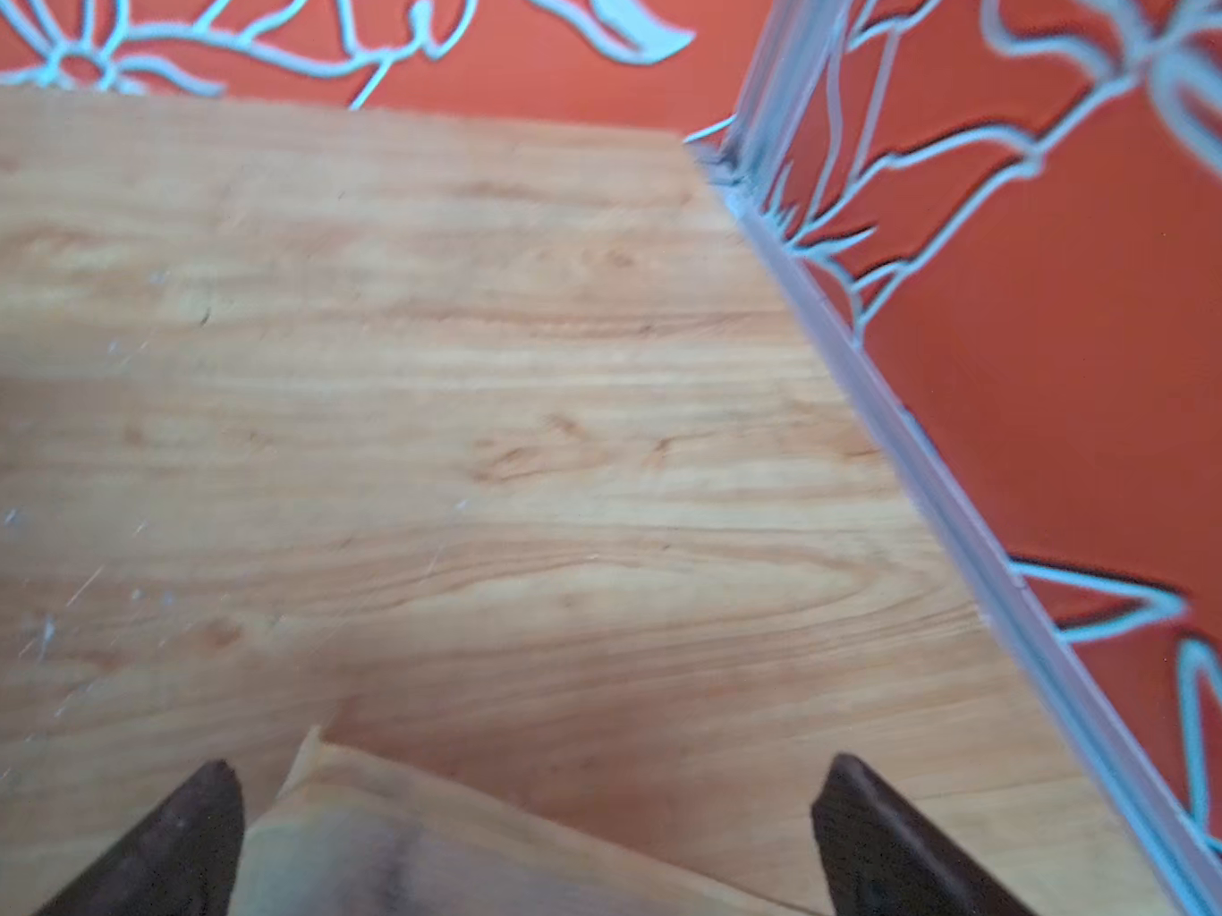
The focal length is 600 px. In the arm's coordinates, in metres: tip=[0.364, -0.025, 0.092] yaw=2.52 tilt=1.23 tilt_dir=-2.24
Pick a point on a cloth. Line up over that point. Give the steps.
Cloth: at (437, 894)
Going straight down, the gripper lands at: (495, 892)
Offset right in the picture: about -0.014 m
Offset up in the picture: about -0.001 m
Picture right, in the arm's axes = (cos(yaw), sin(yaw)) = (cos(2.52), sin(2.52)) = (-0.813, 0.582)
Picture up, in the arm's axes = (-sin(yaw), cos(yaw)) = (-0.582, -0.813)
Move = offset right * picture right + offset up * picture up = -0.014 * (-0.813, 0.582) + (-0.001) * (-0.582, -0.813) = (0.012, -0.007) m
Goal = tip + move = (0.364, -0.025) + (0.012, -0.007) = (0.376, -0.032) m
Length of the move = sqrt(0.012^2 + (-0.007)^2) = 0.014 m
Lined up before moving (within 0.02 m)? 0.014 < 0.02, so yes
